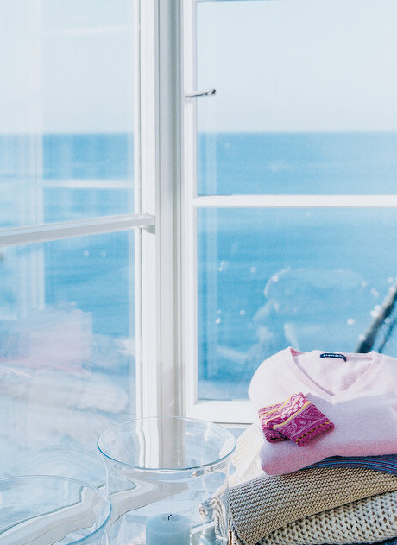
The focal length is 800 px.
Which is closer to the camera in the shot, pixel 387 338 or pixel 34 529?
pixel 34 529

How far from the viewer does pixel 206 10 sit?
5.63 ft

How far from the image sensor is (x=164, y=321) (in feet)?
5.45

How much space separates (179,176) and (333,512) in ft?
2.67

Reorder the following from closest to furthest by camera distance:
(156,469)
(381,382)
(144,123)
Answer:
1. (156,469)
2. (381,382)
3. (144,123)

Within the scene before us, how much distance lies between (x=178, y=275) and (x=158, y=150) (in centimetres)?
27

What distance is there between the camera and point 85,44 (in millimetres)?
1506

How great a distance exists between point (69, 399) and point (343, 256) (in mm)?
715

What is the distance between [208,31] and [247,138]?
0.24 m

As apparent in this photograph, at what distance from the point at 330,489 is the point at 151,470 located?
26cm

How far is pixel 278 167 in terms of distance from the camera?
176cm

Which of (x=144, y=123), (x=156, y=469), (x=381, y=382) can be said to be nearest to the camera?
(x=156, y=469)

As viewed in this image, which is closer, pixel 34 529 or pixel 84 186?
pixel 34 529

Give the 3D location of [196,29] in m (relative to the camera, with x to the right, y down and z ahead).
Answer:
(0.00, -0.52, 1.72)

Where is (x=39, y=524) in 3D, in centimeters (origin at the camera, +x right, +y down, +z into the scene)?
(-25, 40, 124)

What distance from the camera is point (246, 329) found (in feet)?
5.97

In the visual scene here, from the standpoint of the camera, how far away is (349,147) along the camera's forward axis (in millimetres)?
1760

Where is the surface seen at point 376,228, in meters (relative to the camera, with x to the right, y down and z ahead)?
(0.40, -0.10, 1.77)

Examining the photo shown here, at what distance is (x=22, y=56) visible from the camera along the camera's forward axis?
1374 millimetres

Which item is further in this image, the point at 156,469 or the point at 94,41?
the point at 94,41

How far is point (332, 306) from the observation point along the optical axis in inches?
72.8

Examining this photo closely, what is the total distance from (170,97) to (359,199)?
46 cm

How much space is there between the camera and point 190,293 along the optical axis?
1.73 metres
